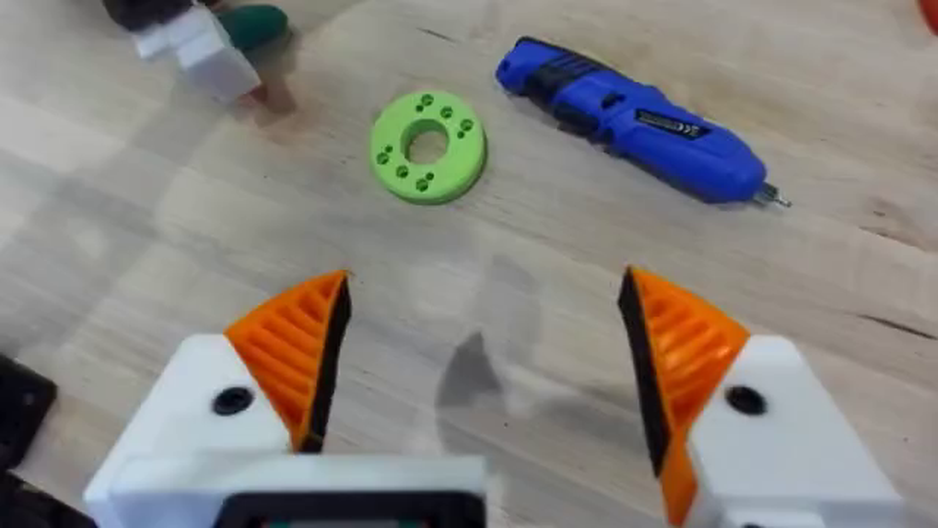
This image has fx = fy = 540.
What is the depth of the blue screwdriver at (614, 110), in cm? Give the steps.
Physical size ≈ 23.1 cm
Edges: (507, 56), (786, 199)
Apparent size = √((786 − 507)² + (199 − 56)²) = 314 px
Distance = focal length × physical size ÷ apparent size = 540 × 23.1 ÷ 314 = 39.7 cm
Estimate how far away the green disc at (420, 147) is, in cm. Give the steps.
Physical size ≈ 8.8 cm
Edges: (370, 147), (484, 147)
Apparent size = 484 − 370 = 114 px
Distance = focal length × physical size ÷ apparent size = 540 × 8.8 ÷ 114 = 41.7 cm
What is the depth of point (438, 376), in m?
0.391
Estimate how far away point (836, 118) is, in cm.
39.9
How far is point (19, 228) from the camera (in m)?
0.455
